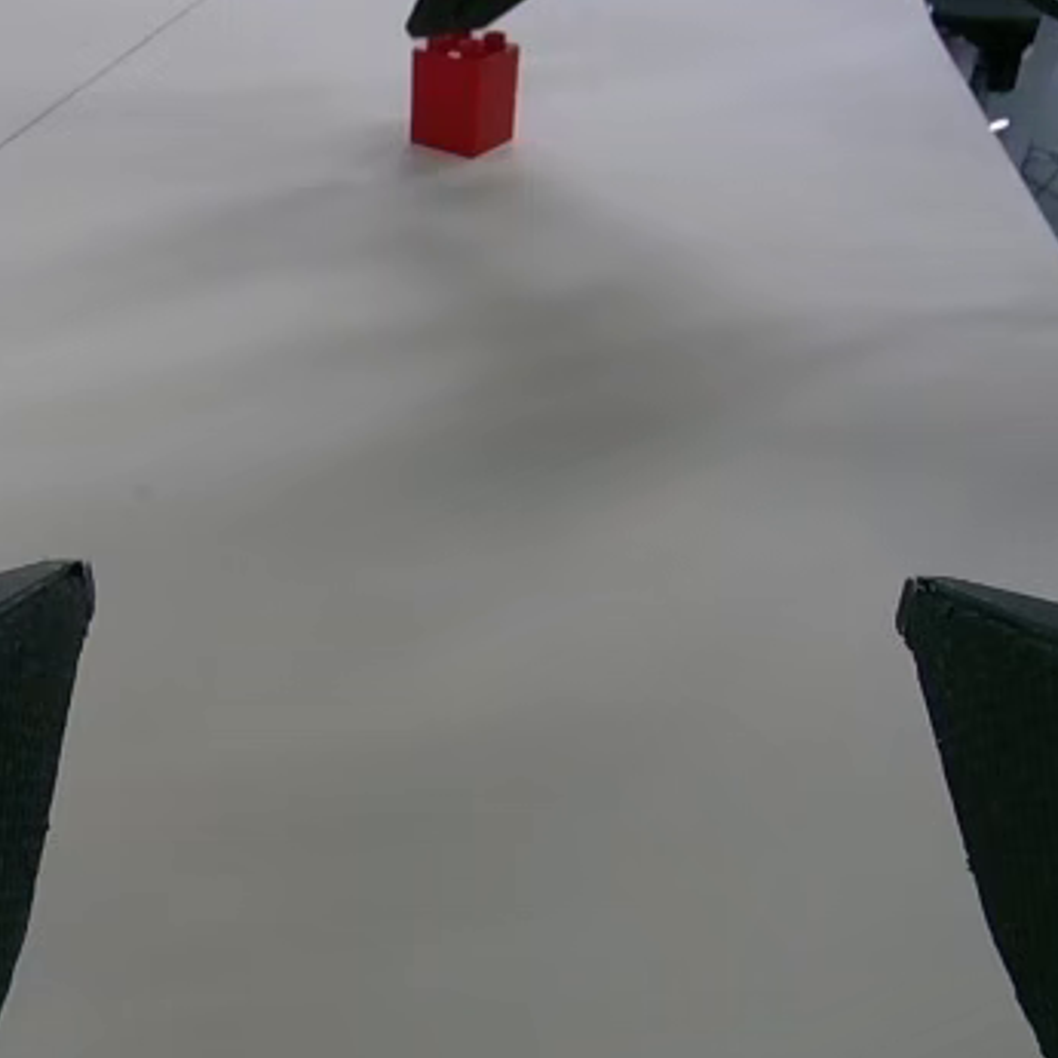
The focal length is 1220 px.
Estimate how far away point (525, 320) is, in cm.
37.1
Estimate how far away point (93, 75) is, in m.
0.578
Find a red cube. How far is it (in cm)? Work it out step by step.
Pixel: (464, 72)
Opposite edges: (466, 35), (466, 154)
Size in the image = 154 - 35 = 119 px
Physical size ≈ 4.4 cm
Depth = focal length × physical size / size in the image = 1220 × 4.4 / 119 = 45.1 cm
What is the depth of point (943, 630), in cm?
9.7
